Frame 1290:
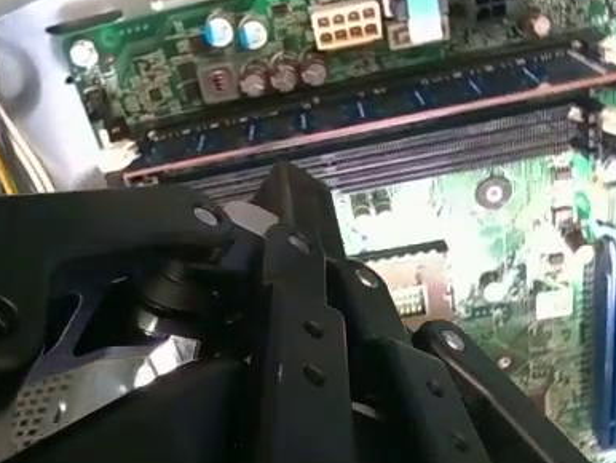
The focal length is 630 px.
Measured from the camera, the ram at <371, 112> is 6.8 in away.
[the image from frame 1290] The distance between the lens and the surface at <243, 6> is 7.1 in.
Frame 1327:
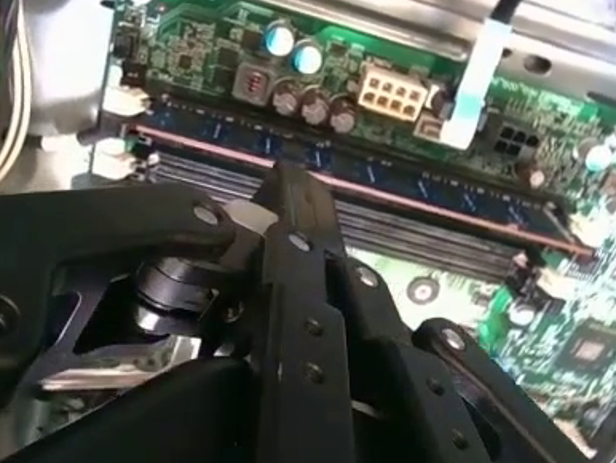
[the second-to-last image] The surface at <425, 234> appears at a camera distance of 8.7 in.
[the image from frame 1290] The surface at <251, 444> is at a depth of 2.7 in.
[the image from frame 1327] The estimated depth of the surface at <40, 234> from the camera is 3.3 in.
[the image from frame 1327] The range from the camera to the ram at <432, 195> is 7.3 in.
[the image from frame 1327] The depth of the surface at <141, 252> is 3.8 in.
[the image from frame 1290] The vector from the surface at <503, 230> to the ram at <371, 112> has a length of 3.1 in.
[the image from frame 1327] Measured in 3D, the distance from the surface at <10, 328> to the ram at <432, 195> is 5.4 in.
